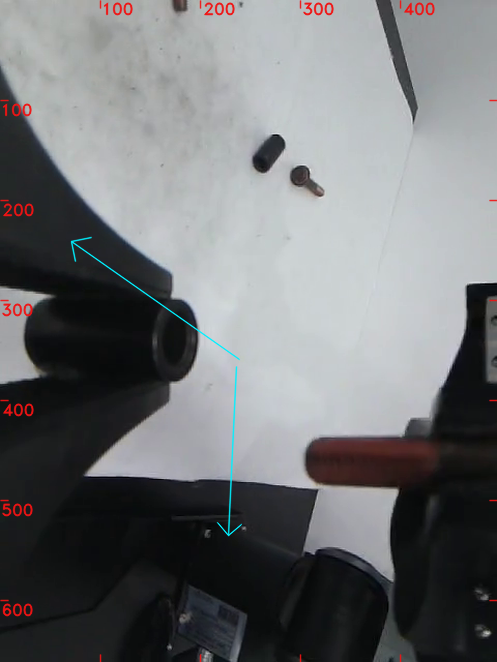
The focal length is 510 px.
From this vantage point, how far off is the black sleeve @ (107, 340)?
0.103 meters.

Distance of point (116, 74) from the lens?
0.303 meters.

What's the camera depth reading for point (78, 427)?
0.078 meters.

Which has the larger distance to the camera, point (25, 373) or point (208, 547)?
Point (208, 547).

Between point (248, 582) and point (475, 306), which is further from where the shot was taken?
Point (248, 582).

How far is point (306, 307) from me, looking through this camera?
0.585 meters.

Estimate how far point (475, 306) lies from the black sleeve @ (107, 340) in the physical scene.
0.127 meters.

